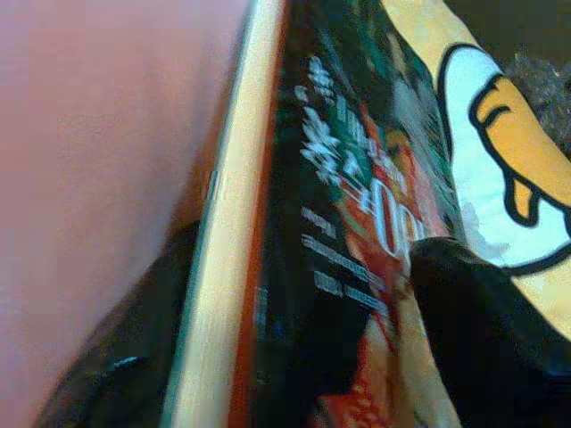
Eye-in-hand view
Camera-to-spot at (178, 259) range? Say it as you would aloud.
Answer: seven centimetres
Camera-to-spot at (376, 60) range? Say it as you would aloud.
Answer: fourteen centimetres
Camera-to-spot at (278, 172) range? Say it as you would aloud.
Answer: seven centimetres
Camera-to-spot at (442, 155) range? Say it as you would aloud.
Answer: nineteen centimetres
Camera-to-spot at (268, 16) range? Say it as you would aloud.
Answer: nine centimetres
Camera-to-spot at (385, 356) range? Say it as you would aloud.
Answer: nine centimetres
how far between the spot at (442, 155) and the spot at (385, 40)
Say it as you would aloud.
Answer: seven centimetres
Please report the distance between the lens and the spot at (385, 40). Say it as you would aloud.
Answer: sixteen centimetres
